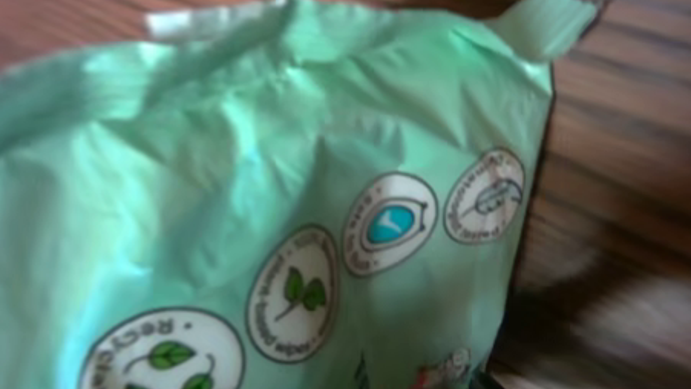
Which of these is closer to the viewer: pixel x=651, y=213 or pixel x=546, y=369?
pixel x=651, y=213
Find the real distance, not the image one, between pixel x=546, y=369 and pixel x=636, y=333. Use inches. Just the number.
0.8
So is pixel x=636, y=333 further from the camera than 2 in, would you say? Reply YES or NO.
YES
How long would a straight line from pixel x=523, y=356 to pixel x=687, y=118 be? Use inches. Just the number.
2.1
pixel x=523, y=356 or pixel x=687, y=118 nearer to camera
pixel x=687, y=118
